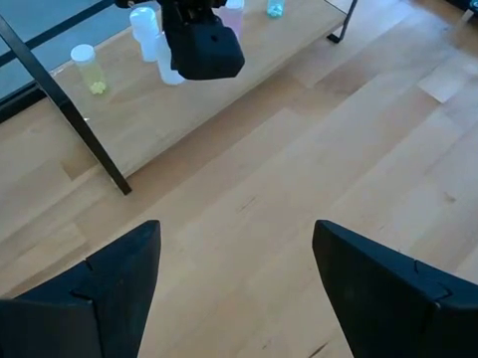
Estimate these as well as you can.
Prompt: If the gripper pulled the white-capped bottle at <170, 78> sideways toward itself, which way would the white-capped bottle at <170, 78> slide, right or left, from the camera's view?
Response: Right

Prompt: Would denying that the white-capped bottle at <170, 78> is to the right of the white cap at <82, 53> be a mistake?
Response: Yes

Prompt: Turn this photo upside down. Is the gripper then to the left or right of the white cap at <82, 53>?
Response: Left

